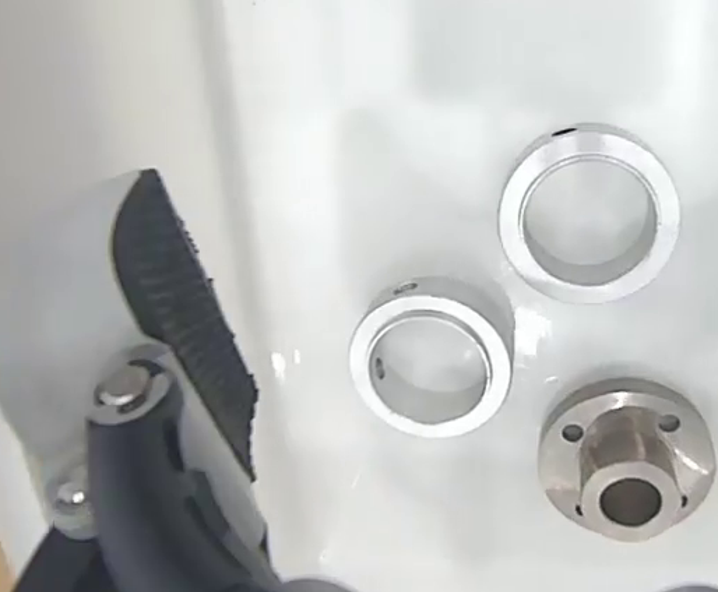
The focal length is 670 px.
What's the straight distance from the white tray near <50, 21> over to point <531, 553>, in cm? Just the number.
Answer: 22.8
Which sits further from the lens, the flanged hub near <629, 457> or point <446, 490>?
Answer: point <446, 490>
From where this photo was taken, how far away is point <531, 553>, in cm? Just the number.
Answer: 24.1
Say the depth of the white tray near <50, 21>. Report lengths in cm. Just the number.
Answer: 19.5
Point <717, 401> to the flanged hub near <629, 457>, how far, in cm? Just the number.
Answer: 3.6
